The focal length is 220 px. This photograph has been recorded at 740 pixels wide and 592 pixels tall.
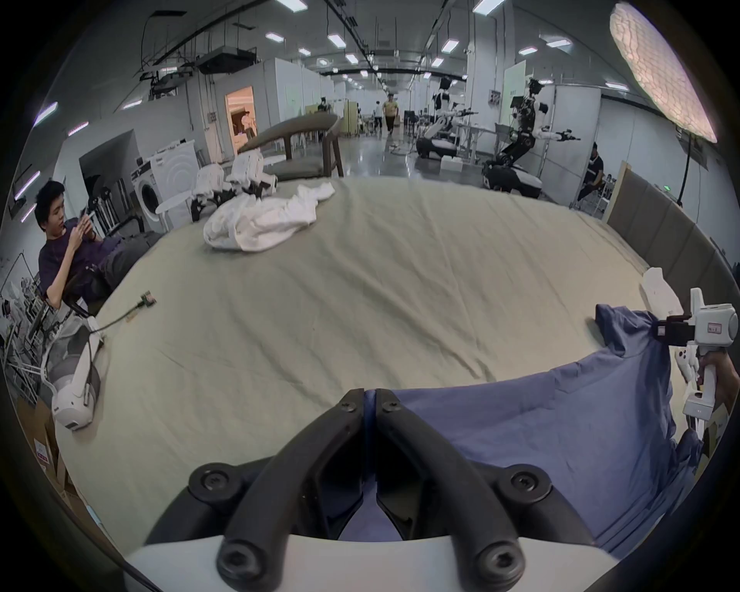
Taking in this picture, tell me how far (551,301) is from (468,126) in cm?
378.3

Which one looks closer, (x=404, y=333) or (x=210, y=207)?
(x=404, y=333)

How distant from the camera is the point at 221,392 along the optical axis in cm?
21.4

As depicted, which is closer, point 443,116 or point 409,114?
point 443,116

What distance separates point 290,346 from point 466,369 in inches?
8.71

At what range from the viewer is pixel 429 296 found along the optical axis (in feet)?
1.059

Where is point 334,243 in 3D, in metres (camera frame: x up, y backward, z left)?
(0.108, -0.430, 0.072)

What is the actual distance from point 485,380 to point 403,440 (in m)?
0.205

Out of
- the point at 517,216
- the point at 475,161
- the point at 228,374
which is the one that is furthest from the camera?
the point at 475,161

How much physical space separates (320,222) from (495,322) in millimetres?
431

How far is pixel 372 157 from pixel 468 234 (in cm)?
372.7

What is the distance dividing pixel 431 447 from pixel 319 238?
0.438m

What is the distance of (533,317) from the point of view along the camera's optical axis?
11.34 inches

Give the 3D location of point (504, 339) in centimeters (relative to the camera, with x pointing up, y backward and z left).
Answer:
(-6.0, -26.4, -18.6)

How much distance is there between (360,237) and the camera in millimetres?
441

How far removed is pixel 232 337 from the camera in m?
0.271

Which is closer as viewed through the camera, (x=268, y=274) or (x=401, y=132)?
(x=268, y=274)

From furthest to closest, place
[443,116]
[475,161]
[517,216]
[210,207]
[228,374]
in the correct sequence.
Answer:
[475,161] → [443,116] → [210,207] → [517,216] → [228,374]

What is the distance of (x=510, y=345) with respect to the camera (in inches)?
10.13

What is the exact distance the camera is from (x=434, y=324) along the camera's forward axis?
0.286m

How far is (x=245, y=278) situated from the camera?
0.359m

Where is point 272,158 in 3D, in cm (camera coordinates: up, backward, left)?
(111.9, -142.6, 79.0)

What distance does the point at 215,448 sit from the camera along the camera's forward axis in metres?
0.165
